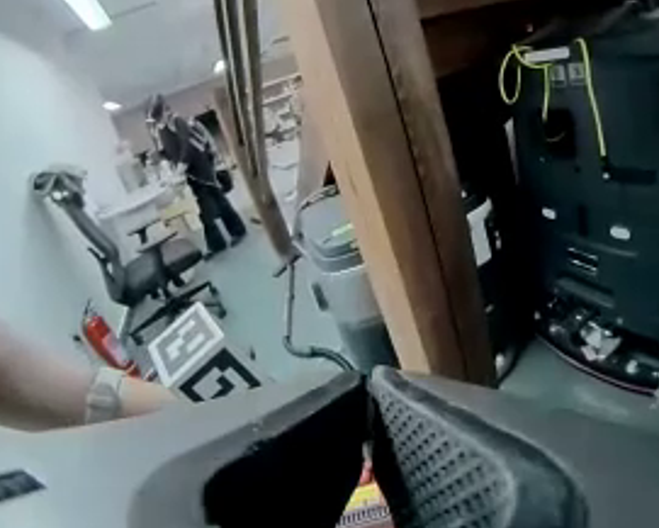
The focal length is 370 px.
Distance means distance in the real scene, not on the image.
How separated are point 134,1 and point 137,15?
0.164 metres

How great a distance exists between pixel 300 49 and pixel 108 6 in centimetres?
324.9

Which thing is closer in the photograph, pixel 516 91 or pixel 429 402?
pixel 429 402

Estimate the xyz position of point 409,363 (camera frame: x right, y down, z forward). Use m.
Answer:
(0.168, 0.217, 0.784)

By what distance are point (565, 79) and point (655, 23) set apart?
9.41 inches

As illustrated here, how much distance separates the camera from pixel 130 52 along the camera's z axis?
305.4 centimetres

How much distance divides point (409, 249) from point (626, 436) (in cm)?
50.6

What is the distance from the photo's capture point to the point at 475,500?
0.073 meters

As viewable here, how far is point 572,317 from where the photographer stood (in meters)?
1.082

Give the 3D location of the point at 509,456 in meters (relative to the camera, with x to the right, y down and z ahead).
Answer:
(0.035, 0.040, 0.067)

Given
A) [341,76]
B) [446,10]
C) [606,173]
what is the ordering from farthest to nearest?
1. [606,173]
2. [446,10]
3. [341,76]

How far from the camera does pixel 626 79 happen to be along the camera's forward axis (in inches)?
21.46

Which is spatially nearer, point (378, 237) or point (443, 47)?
point (378, 237)

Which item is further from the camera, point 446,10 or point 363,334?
point 363,334

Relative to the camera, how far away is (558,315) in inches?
44.78

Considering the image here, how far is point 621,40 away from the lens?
51.6 cm

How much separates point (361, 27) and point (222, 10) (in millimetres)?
1032

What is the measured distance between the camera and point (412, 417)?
93 millimetres

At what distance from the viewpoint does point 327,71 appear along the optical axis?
17.81 inches

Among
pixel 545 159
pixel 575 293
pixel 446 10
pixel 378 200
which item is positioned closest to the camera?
pixel 378 200

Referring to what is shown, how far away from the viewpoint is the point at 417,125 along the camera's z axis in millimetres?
494

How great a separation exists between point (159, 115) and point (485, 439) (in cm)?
303.8

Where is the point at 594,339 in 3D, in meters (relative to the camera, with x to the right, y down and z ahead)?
(0.829, 0.275, 1.015)
